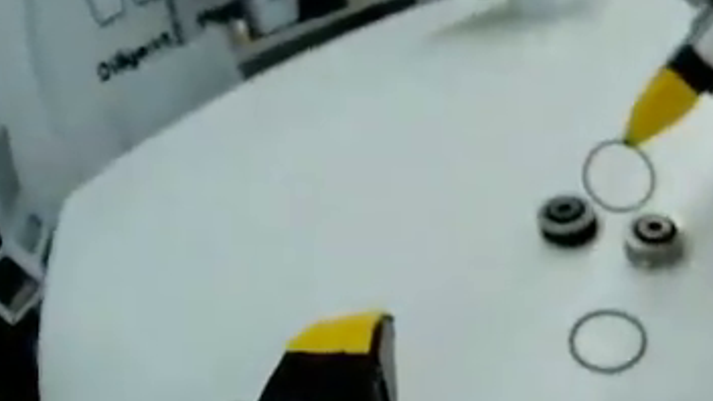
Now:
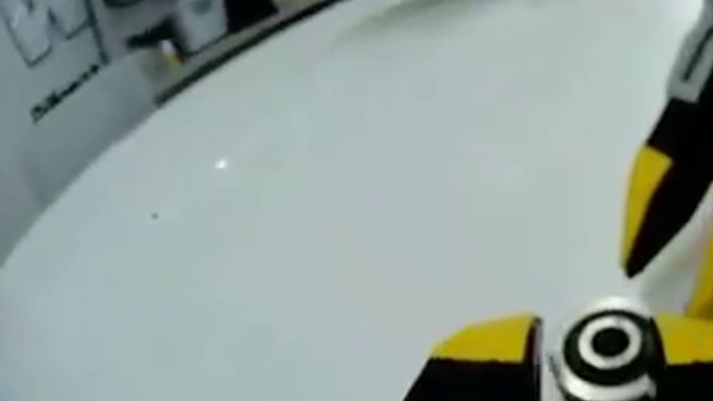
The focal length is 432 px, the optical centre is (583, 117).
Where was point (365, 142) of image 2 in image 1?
[447, 120]
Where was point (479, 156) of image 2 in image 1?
[519, 134]
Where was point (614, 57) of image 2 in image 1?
[617, 81]
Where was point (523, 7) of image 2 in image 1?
[565, 35]
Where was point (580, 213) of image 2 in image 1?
[569, 165]
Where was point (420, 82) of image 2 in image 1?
[484, 85]
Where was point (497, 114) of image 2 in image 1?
[534, 111]
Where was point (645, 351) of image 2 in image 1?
[577, 212]
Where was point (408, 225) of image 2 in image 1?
[474, 165]
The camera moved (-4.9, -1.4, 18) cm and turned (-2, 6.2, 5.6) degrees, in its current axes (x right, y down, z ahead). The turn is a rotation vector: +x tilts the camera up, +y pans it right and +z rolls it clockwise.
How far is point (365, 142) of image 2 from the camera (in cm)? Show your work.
Match in image 1: (447, 120)
Lens distortion: too large to triangulate
Depth ~ 30.4 cm
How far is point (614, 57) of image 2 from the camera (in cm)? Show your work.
Match in image 1: (617, 81)
Lens distortion: small
Without the rotation = (617, 81) rotated by (2, -6.2, -5.6) degrees = (566, 65)
Parallax in x = 566 - 614 = -48 px
Pixels from centre = 566 - 583 = -17 px
Depth = (focal length * move right - pixels from centre * move ahead) / parallax = (432 * (-4.9) - (-17) * 18) / (-48) = (-2116.8 - (-306)) / (-48) = -1810.8 / (-48) = 37.7 cm
